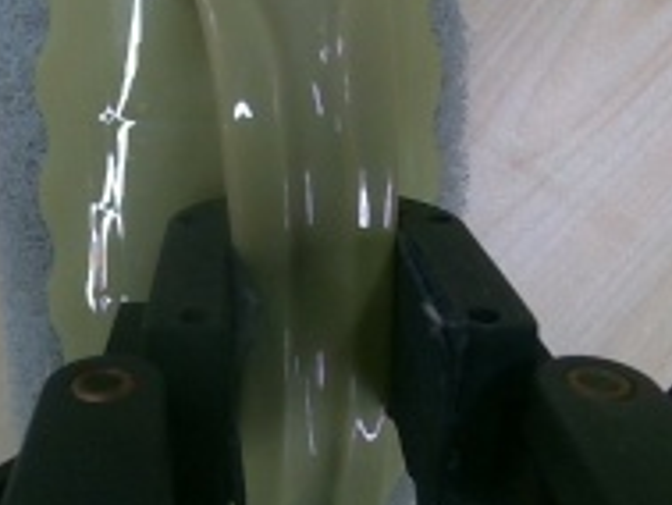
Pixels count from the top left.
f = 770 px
**Question:** Could you estimate how far pixel (378, 58) is from the camera? Reply in plain English.
**Answer:** Roughly 101 millimeters.

**Question:** please estimate depth for pixel (240, 204)
Reply in plain English.
**Answer:** 94 millimeters, roughly.

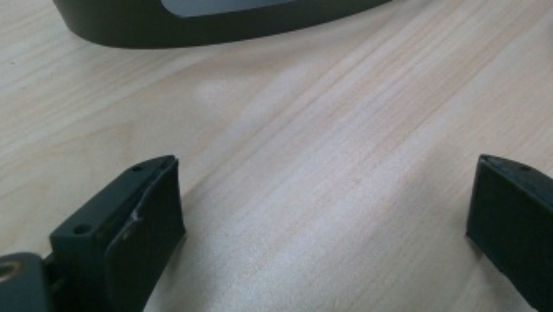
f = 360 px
**Question:** Could you estimate how far pixel (515, 7) is from the camera? Reply in plain English.
**Answer:** Roughly 142 millimeters.

**Question:** please estimate depth for pixel (279, 236)
Reply in plain English.
**Answer:** 99 millimeters, roughly.

